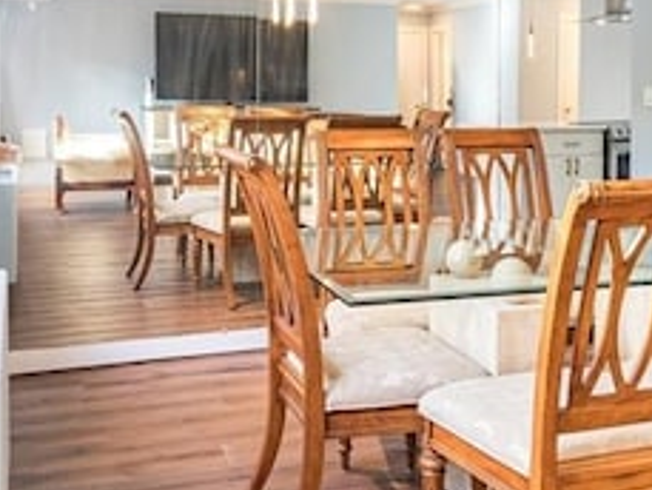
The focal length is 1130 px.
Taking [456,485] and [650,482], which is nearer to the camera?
[650,482]

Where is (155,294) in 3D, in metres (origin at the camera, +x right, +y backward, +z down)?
(-0.83, -5.90, 0.24)

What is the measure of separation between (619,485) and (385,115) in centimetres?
320

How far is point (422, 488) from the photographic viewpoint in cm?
317

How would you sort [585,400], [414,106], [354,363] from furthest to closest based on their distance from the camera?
[414,106]
[354,363]
[585,400]

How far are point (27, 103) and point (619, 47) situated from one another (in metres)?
3.17

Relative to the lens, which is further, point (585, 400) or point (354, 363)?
point (354, 363)

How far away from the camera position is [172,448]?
12.9ft

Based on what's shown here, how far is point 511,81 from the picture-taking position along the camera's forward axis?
5.44 m

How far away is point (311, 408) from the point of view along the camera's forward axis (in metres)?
2.87

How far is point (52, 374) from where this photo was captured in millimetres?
5023

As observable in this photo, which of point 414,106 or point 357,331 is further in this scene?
point 414,106

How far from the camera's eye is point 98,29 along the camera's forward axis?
5616mm

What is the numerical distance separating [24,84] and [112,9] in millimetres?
887

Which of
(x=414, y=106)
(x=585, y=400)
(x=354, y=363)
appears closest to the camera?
(x=585, y=400)

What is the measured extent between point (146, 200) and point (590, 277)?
13.3 feet

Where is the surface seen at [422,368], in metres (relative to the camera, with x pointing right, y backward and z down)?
(0.26, -3.00, 0.32)

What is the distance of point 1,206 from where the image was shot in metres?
5.89

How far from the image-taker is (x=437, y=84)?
5355mm

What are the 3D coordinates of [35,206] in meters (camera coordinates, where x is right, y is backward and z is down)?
(-1.63, -6.81, -0.23)

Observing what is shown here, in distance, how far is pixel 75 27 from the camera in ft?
18.9

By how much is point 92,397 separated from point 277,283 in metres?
1.82

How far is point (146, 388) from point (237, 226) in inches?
43.1
